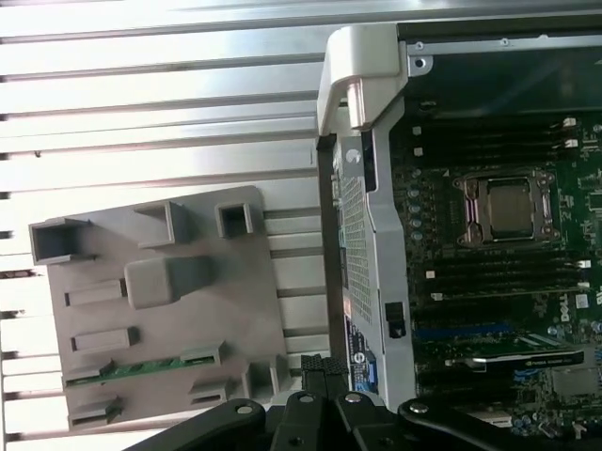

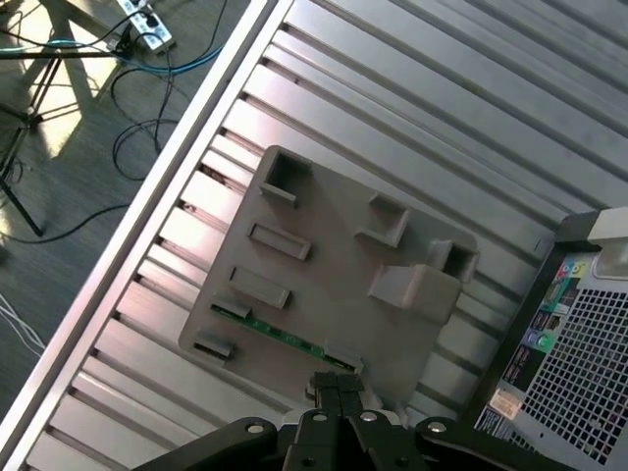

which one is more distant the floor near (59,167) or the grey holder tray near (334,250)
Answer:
The floor
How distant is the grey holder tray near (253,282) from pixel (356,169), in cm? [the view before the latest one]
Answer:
Approx. 18.6 centimetres
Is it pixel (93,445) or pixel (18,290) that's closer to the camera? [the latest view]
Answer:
Pixel (93,445)
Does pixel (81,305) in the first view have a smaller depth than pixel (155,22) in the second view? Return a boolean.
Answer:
True
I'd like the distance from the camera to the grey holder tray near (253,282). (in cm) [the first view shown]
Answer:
Approx. 36.7 centimetres
